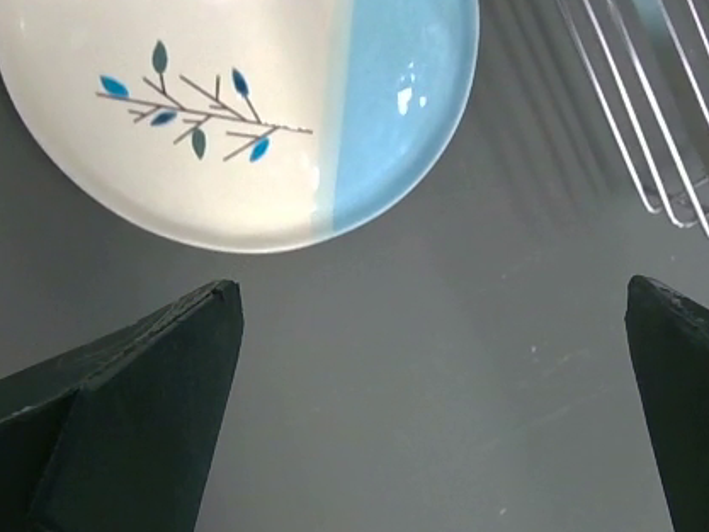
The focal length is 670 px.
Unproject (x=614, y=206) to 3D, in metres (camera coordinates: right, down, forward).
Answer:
(0.144, -0.033, 0.355)

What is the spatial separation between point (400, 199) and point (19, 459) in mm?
252

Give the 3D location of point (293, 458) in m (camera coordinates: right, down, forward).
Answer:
(-0.029, 0.094, 0.342)

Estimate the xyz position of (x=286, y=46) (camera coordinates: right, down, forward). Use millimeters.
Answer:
(-31, -100, 301)

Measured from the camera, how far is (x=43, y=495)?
0.083 m

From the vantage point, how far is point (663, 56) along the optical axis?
23.0cm

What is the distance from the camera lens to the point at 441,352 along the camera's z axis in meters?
0.348

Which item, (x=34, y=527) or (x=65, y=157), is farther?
(x=65, y=157)

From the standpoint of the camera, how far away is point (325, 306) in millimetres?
331

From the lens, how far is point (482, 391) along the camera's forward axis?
1.172ft

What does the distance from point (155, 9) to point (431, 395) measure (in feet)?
0.744

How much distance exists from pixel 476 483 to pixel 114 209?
9.15 inches

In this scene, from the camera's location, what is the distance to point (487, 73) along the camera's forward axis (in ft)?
1.069

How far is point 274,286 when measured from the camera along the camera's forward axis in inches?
12.75

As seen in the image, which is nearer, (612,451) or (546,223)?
(546,223)

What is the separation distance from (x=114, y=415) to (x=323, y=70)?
23.6 centimetres

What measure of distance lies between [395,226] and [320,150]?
5.4 centimetres

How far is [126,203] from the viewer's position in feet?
0.975

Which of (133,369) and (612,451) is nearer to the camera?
(133,369)

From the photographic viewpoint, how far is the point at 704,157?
0.789 ft

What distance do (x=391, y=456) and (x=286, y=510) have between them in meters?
0.058

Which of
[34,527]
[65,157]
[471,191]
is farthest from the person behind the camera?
[471,191]

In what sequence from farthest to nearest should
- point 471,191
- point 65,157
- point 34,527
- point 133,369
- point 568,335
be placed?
point 568,335 > point 471,191 > point 65,157 > point 133,369 > point 34,527
